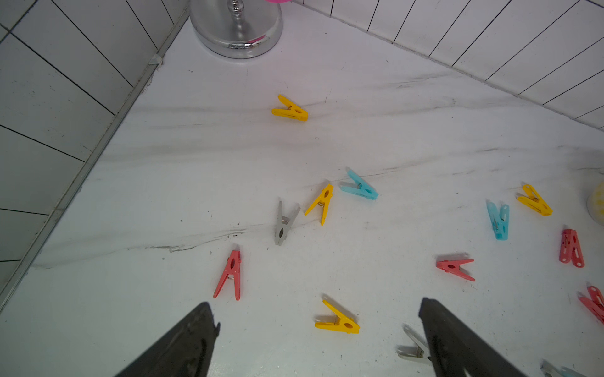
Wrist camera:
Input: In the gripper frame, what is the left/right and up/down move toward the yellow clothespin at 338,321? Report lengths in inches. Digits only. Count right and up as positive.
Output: (1.4, -6.9)
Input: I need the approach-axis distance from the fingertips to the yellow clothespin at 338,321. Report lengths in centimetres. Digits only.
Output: 10.6
